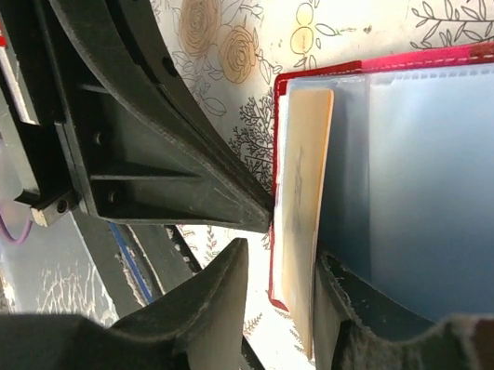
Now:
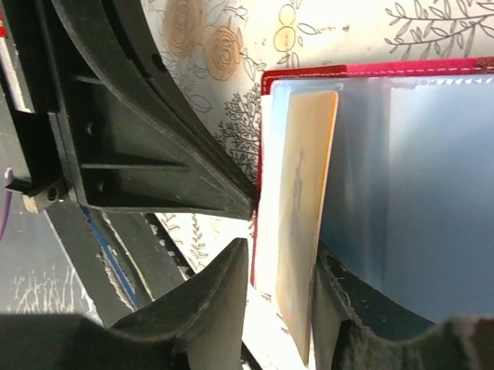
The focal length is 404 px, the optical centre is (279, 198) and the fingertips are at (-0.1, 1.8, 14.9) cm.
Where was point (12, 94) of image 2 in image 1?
[16, 105]
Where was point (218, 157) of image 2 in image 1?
[231, 167]
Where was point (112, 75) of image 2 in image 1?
[118, 84]
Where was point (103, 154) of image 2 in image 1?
[113, 164]
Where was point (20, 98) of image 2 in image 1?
[24, 109]
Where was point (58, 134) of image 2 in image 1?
[65, 145]
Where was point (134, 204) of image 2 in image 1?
[146, 216]
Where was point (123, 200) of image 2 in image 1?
[135, 211]
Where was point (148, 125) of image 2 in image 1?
[157, 135]
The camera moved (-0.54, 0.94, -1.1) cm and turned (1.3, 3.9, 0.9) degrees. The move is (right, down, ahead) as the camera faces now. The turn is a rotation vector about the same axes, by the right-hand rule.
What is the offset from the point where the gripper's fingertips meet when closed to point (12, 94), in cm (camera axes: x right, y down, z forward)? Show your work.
Same point in image 1: (16, 105)
Lens distortion: small
Without the rotation = (16, 105) rotated by (-1.3, -3.9, -0.9) degrees = (-25, 115)
Shift in x = -25 − 12 = -37 px
Pixels from centre = -25 − 279 = -304 px
Depth = (focal length × move right − pixels from centre × move ahead) / shift = (404 × (-0.54) − (-304) × (-1.1)) / (-37) = (-218.16 − 334.4) / (-37) = -552.56 / (-37) = 14.9 cm
Right of the camera ≈ -10.0 cm
Down from the camera ≈ -3.9 cm
Offset = (right, down, depth) − fingertips = (-10.0, -3.9, 14.9) − (-0.1, 1.8, 14.9) = (-9.9, -5.7, 0.0) cm
Is that point where the fingertips would close? no
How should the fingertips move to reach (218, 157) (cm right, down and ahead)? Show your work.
Same point in image 1: (231, 167)
Lens distortion: small
Without the rotation = (231, 167) rotated by (-1.3, -3.9, -0.9) degrees = (203, 177)
Shift in y = 177 − 157 = 20 px
Pixels from centre = 177 − 198 = -21 px
Depth = (focal length × move down − pixels from centre × move ahead) / shift = (404 × 0.94 − (-21) × (-1.1)) / 20 = (379.76 − 23.1) / 20 = 356.66 / 20 = 17.8 cm
Right of the camera = (x − centre x) × depth / focal length = (218 − 279) × 17.8 / 404 = -2.7 cm
Down from the camera = (y − centre y) × depth / focal length = (157 − 198) × 17.8 / 404 = -1.8 cm
Offset = (right, down, depth) − fingertips = (-2.7, -1.8, 17.8) − (-0.1, 1.8, 14.9) = (-2.6, -3.6, 2.9) cm
Is that point where the fingertips would close? no
